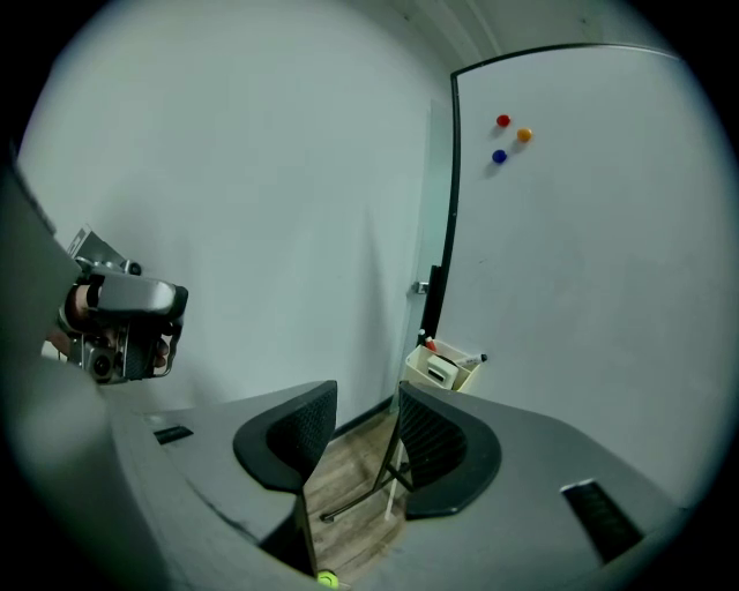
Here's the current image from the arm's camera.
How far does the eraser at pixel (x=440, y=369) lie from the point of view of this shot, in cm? The distance between the lens and the eraser at pixel (x=440, y=369) is 26.2 cm.
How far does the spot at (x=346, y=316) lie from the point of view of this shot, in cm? The distance between the lens and the spot at (x=346, y=316) is 80.0 cm.
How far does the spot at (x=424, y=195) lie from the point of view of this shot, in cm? The distance between the lens and the spot at (x=424, y=195) is 94.3 cm.
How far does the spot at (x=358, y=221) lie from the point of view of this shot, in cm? The distance between the lens and the spot at (x=358, y=221) is 72.2 cm.
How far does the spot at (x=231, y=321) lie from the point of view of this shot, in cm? The distance between the lens and the spot at (x=231, y=321) is 48.5 cm.
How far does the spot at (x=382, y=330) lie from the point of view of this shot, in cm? The distance between the lens and the spot at (x=382, y=330) is 99.1 cm.
